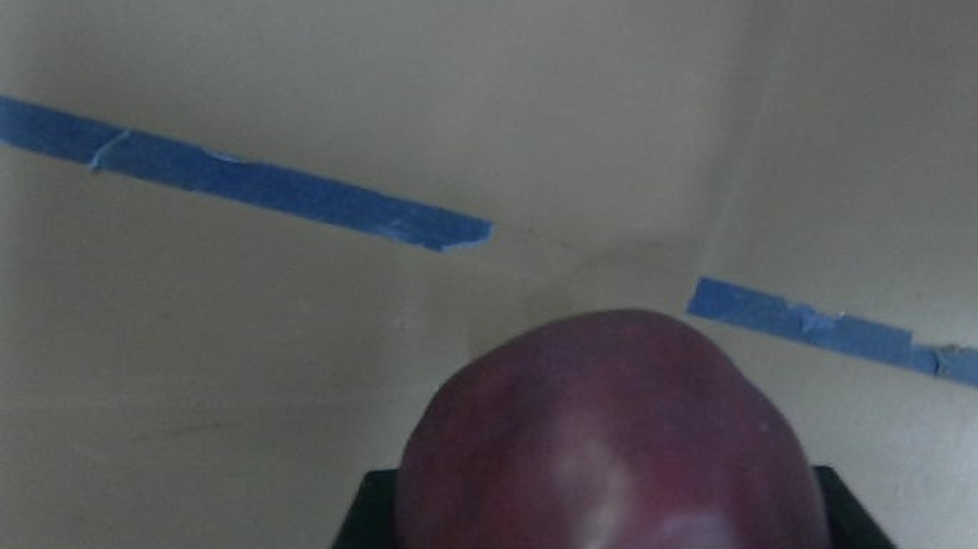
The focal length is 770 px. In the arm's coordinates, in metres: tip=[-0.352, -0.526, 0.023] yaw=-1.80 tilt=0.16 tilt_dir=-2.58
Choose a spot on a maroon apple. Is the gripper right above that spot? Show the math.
Maroon apple: at (600, 470)
Where the gripper would land: (572, 426)
Error right in the picture: about -0.005 m (measured in the arm's xy plane; from this camera angle, the point appears right of the landing spot)
Error up in the picture: about 0.025 m (measured in the arm's xy plane; from this camera angle, the point appears below the landing spot)
Picture right, in the arm's axes = (cos(yaw), sin(yaw)) = (cos(-1.80), sin(-1.80)) = (-0.227, -0.974)
Picture up, in the arm's axes = (-sin(yaw), cos(yaw)) = (0.974, -0.227)
Move = error right * picture right + error up * picture up = -0.005 * (-0.227, -0.974) + 0.025 * (0.974, -0.227) = (0.025, -0.001) m
Goal = tip + move = (-0.352, -0.526) + (0.025, -0.001) = (-0.327, -0.527) m
Length of the move = sqrt(0.025^2 + (-0.001)^2) = 0.025 m
Lined up (within 0.02 m)? 0.025 >= 0.02, so no
